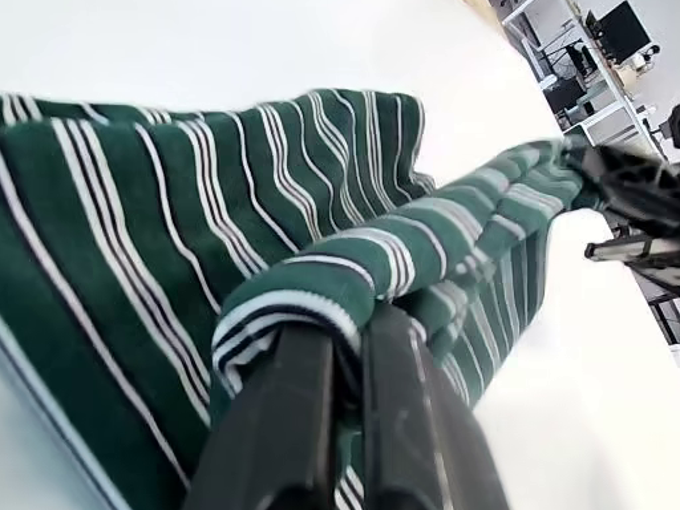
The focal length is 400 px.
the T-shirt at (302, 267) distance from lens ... 9 cm
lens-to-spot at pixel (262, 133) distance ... 19 cm
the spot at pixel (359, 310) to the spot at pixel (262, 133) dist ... 14 cm
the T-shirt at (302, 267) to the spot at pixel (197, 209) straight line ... 8 cm
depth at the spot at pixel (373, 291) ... 9 cm
